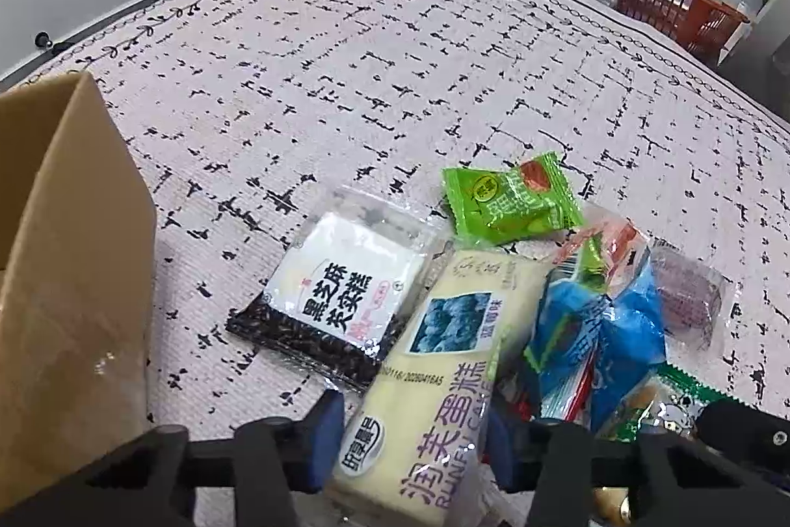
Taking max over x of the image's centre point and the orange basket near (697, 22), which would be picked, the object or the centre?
the object
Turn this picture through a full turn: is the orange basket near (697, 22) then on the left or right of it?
right
